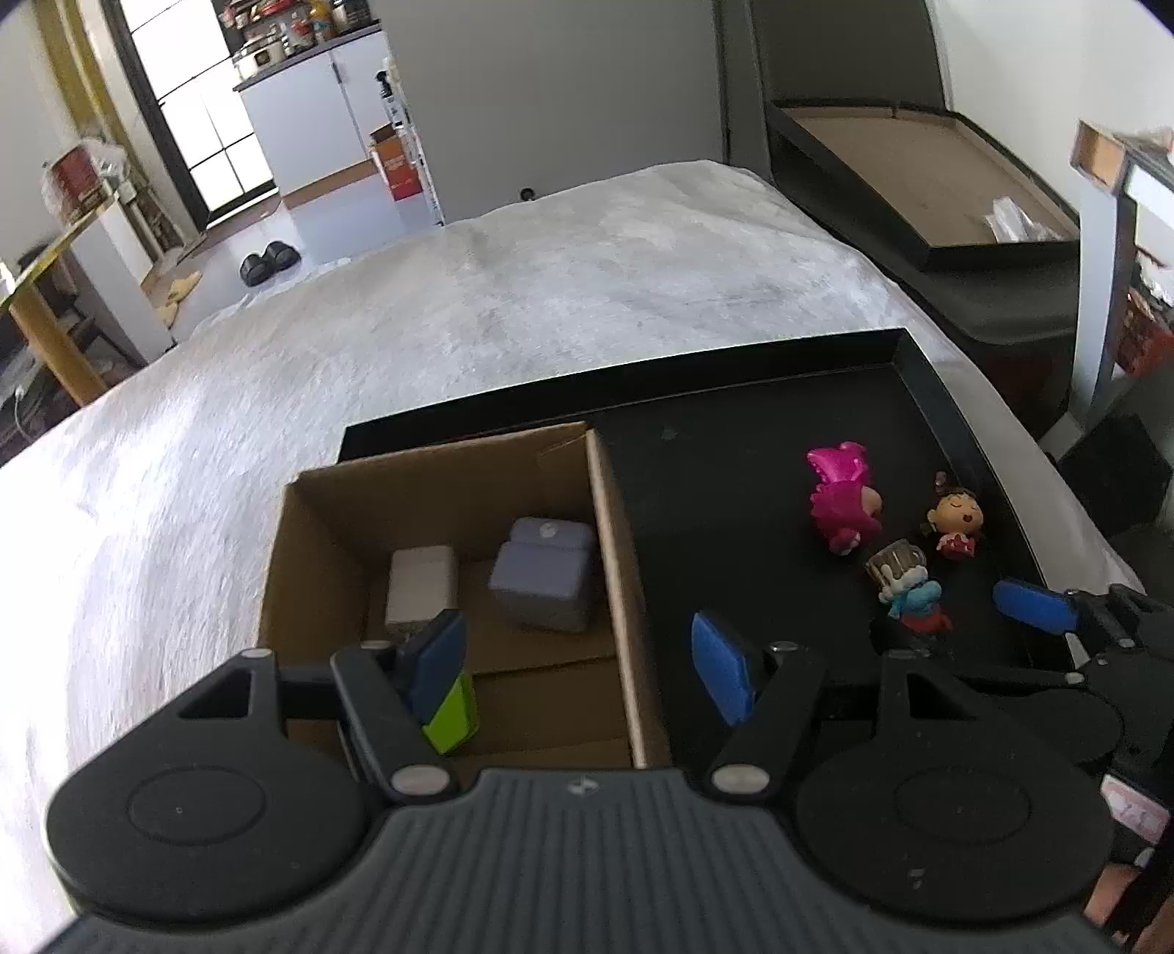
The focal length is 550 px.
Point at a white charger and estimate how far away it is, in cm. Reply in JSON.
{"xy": [421, 590], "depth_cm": 27.7}
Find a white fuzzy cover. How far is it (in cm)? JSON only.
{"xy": [513, 292], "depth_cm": 49.8}
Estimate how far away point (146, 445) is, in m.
0.482
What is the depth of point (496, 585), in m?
0.249
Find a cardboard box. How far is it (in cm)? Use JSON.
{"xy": [617, 587], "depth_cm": 19.1}
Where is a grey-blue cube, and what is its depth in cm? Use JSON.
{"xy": [544, 572], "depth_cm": 24.9}
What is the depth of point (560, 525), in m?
0.264
